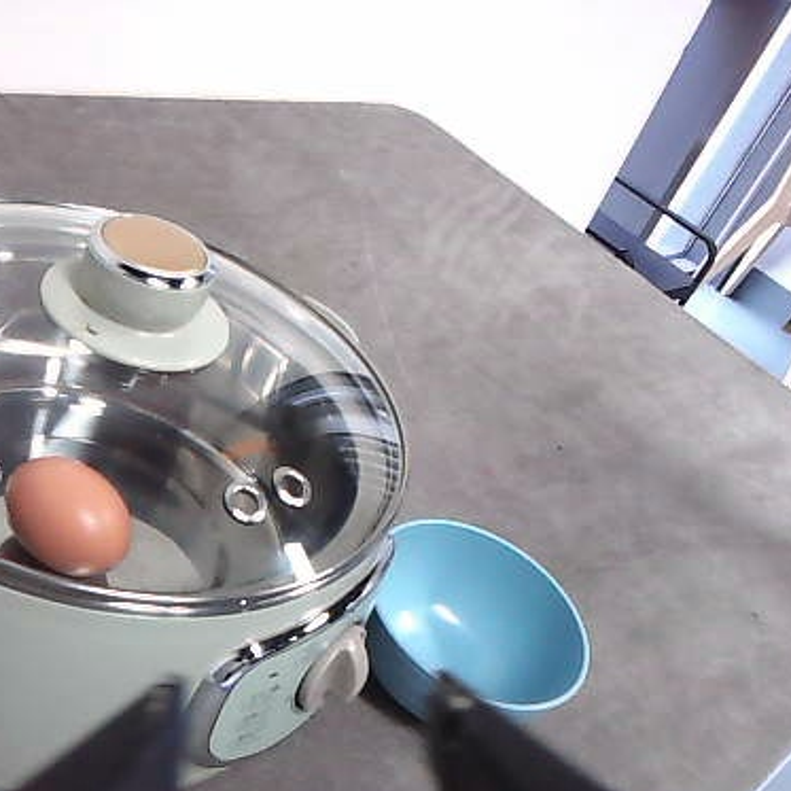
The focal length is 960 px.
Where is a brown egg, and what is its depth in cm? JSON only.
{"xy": [73, 520], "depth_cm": 39.6}
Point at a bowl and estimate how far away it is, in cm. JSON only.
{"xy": [469, 609], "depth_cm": 51.9}
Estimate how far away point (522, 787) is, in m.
0.096
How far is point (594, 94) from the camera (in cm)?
138.2
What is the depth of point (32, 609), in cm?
29.4
